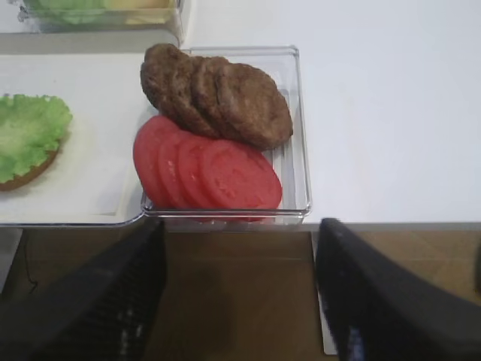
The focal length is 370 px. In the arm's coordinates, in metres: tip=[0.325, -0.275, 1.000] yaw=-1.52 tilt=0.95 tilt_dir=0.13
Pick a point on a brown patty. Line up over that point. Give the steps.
Brown patty: pixel (252, 104)
Going straight down, the gripper lands at: (267, 334)
Gap right in the picture ≈ -0.004 m
Gap up in the picture ≈ 0.192 m
Picture right, in the arm's axes = (cos(yaw), sin(yaw)) = (cos(-1.52), sin(-1.52)) = (0.051, -0.999)
Picture up, in the arm's axes = (-sin(yaw), cos(yaw)) = (0.999, 0.051)
Move = gap right × picture right + gap up × picture up = -0.004 × (0.051, -0.999) + 0.192 × (0.999, 0.051) = (0.192, 0.014) m
Goal = tip + move = (0.325, -0.275) + (0.192, 0.014) = (0.517, -0.261) m
Distance to move = √(0.192² + 0.014²) = 0.193 m
Lined up already (within 0.02 m)? 0.193 ≥ 0.02, so no
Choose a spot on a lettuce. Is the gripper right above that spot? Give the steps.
Lettuce: pixel (34, 122)
Going straight down, the gripper lands at: (267, 334)
Gap right in the picture ≈ -0.229 m
Gap up in the picture ≈ 0.198 m
Picture right, in the arm's axes = (cos(yaw), sin(yaw)) = (cos(-1.52), sin(-1.52)) = (0.051, -0.999)
Picture up, in the arm's axes = (-sin(yaw), cos(yaw)) = (0.999, 0.051)
Move = gap right × picture right + gap up × picture up = -0.229 × (0.051, -0.999) + 0.198 × (0.999, 0.051) = (0.186, 0.239) m
Goal = tip + move = (0.325, -0.275) + (0.186, 0.239) = (0.511, -0.036) m
Distance to move = √(0.186² + 0.239²) = 0.303 m
Lined up (within 0.02 m)? 0.303 ≥ 0.02, so no
